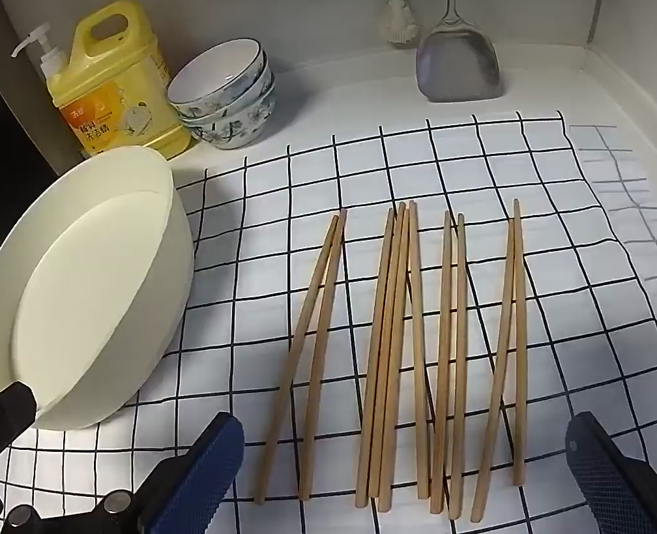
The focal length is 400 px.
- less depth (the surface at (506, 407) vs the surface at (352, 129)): The surface at (506, 407)
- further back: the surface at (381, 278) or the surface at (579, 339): The surface at (381, 278)
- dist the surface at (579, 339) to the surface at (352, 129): 31.8 centimetres
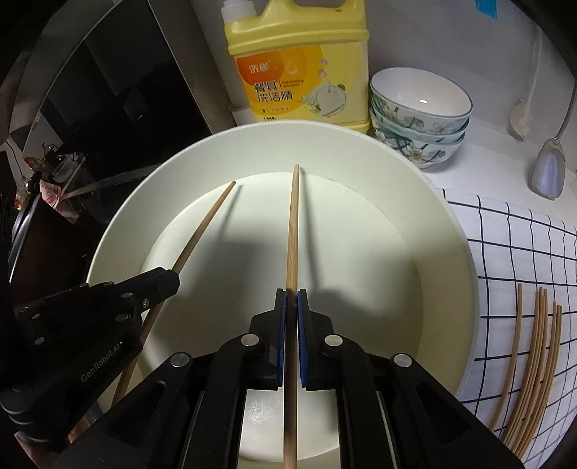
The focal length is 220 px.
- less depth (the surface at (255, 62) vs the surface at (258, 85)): The surface at (255, 62)
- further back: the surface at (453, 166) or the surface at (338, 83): The surface at (453, 166)
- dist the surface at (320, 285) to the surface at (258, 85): 20.3 centimetres
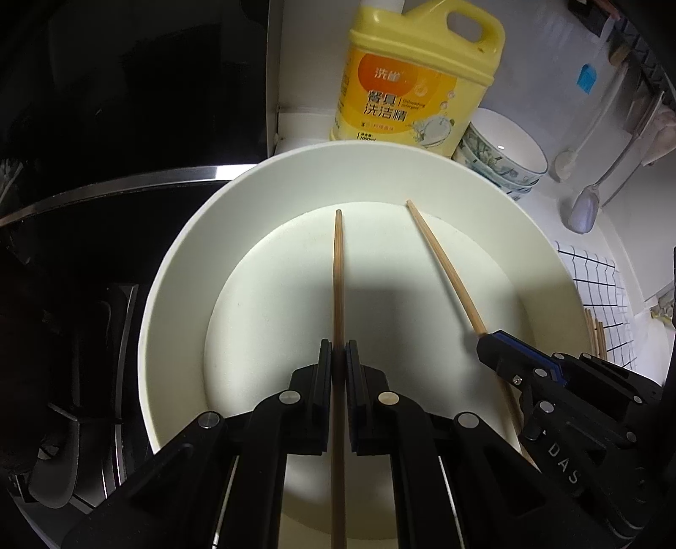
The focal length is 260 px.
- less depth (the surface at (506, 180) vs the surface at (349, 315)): The surface at (349, 315)
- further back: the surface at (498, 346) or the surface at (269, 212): The surface at (269, 212)
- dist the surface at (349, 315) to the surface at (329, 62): 26.8 centimetres
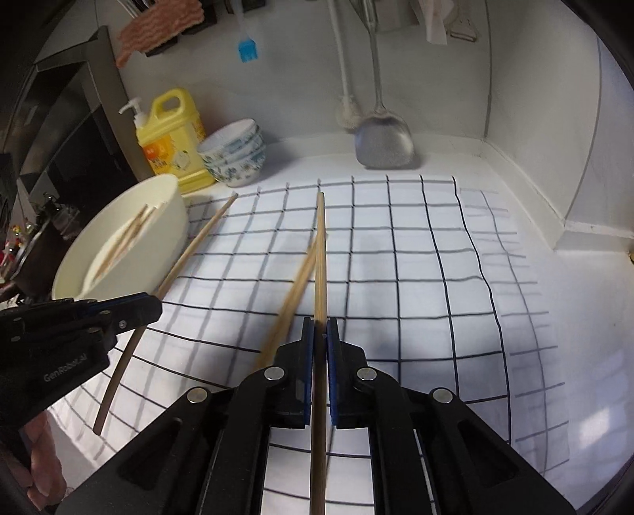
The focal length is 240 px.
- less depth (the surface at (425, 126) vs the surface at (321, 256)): The surface at (321, 256)
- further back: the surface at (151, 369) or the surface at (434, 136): The surface at (434, 136)
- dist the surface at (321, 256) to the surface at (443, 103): 40.8 centimetres
